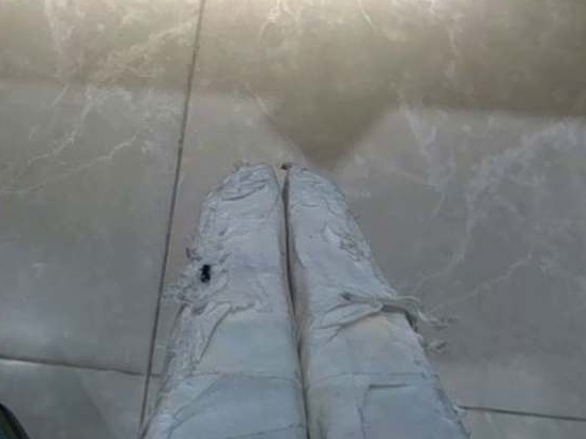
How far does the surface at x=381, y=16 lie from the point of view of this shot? I'd estimate 31.7 inches.
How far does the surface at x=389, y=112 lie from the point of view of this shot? I'd estimate 30.3 inches.
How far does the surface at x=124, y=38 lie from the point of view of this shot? I'd estimate 30.7 inches.
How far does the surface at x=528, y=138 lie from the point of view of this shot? I'd estimate 30.4 inches.
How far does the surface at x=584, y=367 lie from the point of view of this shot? I'd estimate 27.0 inches.
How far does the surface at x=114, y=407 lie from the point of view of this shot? I'd estimate 25.3 inches.
